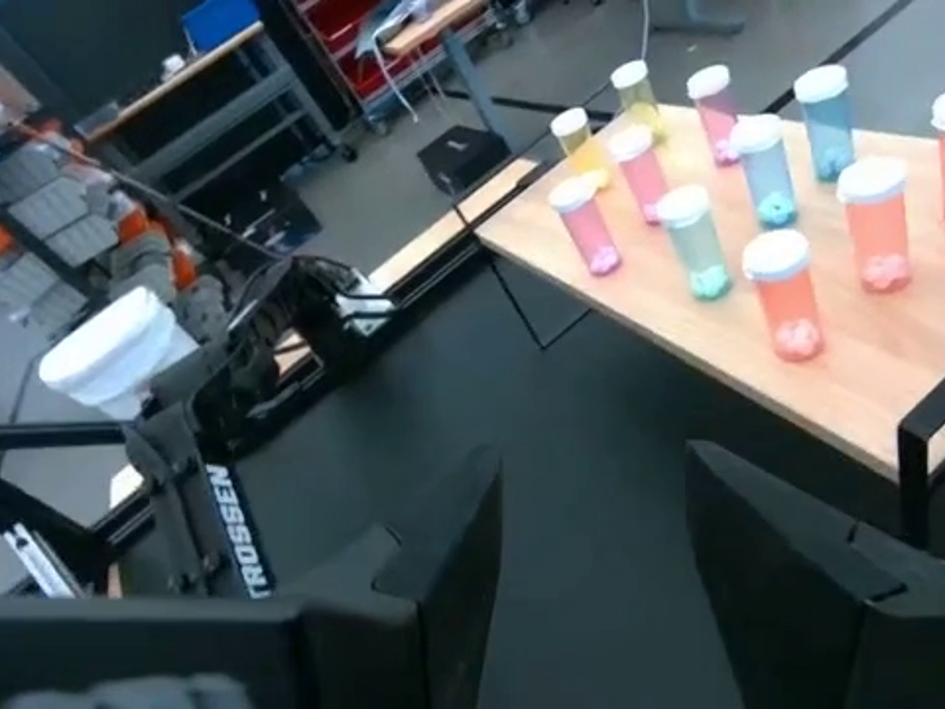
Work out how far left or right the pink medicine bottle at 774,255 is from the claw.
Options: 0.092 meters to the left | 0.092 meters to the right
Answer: 0.092 meters to the right
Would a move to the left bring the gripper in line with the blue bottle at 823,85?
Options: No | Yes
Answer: No
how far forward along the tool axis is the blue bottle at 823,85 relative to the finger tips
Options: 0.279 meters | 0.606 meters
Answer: 0.279 meters
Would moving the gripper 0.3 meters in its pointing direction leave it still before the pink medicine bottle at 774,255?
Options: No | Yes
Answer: No
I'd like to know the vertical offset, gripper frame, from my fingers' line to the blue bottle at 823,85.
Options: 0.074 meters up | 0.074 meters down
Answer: 0.074 meters up
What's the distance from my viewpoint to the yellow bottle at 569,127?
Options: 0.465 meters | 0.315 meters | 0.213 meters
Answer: 0.465 meters
